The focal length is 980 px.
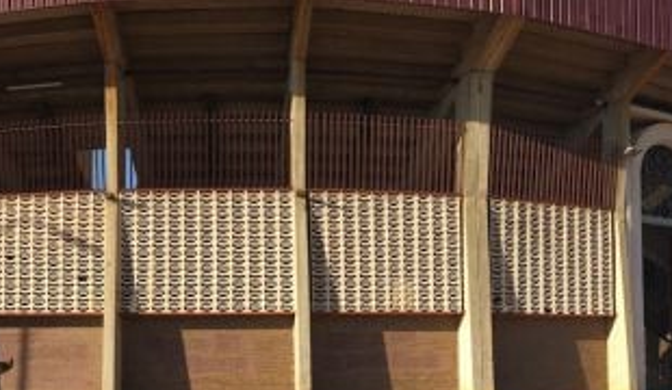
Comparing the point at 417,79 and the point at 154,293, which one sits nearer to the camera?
the point at 154,293

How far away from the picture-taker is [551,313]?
22.0m

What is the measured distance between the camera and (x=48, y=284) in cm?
1944

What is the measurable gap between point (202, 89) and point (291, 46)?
4115 millimetres

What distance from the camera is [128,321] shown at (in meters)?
19.4

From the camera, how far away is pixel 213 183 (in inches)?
822

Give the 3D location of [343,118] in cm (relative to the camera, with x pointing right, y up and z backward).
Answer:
(13, 160, -2033)

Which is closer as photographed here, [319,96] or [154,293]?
[154,293]

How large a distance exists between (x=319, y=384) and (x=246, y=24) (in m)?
7.65

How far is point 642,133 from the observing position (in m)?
25.0

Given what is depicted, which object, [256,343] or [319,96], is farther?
[319,96]

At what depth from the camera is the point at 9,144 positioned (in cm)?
2062

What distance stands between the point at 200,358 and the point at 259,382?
1.25m

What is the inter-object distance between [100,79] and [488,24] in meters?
9.08

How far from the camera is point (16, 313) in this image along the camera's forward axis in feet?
64.2

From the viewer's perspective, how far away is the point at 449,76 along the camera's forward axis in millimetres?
22907

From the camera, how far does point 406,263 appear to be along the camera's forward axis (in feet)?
66.6

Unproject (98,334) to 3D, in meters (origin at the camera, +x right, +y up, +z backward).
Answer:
(-4.79, -2.81, -19.42)

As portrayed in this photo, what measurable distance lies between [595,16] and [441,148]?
4.31m

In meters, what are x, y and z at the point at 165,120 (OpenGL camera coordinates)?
(-3.55, 1.56, -20.07)

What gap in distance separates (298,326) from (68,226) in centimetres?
505
